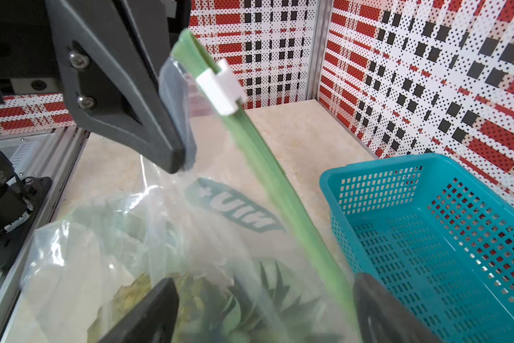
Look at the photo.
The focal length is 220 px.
Let's figure out how wide the white slider at <222, 88> is. Roughly is fine.
Answer:
Approximately 13 millimeters.
How far into the scene is the white slider at <222, 88>, counting from the camera? Roughly is fine.
Answer:
The depth is 81 millimeters.
